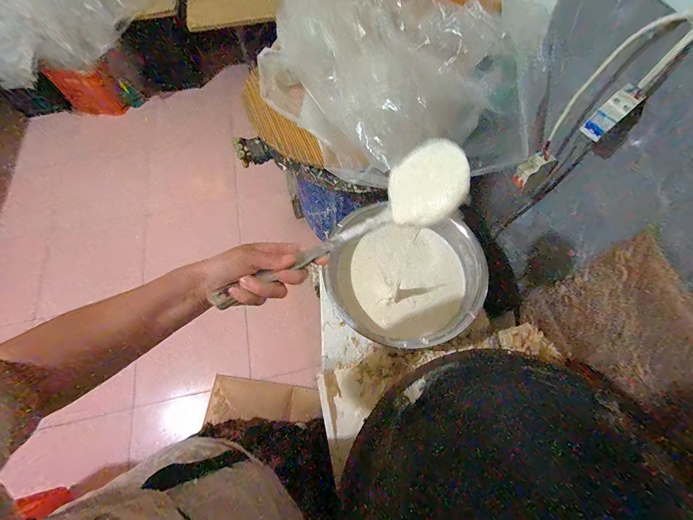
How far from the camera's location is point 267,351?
127.8 cm

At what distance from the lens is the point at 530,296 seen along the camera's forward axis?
0.829 m

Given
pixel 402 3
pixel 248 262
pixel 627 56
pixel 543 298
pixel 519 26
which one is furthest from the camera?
pixel 543 298

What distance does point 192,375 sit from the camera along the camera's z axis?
120.2 cm

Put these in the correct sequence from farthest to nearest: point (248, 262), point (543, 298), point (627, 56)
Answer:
1. point (543, 298)
2. point (627, 56)
3. point (248, 262)

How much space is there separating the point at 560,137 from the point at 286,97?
67.6cm

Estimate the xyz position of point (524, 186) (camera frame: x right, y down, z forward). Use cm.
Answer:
(39.9, -16.4, 68.4)

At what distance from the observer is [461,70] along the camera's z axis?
0.730 m

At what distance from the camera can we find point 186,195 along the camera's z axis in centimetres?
93.5

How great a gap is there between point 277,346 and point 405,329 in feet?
2.310

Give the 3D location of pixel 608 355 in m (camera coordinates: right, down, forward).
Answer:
(0.493, 0.179, 0.573)

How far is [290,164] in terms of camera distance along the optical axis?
2.630 ft

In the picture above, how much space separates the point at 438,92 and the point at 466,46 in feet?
0.352

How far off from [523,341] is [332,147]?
68.6cm

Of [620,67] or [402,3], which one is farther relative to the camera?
[402,3]

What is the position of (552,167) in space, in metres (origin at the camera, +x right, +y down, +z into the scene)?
(0.435, -0.196, 0.644)

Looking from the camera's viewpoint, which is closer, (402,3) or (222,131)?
(402,3)

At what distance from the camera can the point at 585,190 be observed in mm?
749

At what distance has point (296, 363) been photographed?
1.261m

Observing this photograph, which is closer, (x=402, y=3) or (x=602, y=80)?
(x=602, y=80)

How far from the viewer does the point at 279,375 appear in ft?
4.070

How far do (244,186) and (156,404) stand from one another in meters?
0.890

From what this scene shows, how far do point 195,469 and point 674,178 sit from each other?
1.022 meters
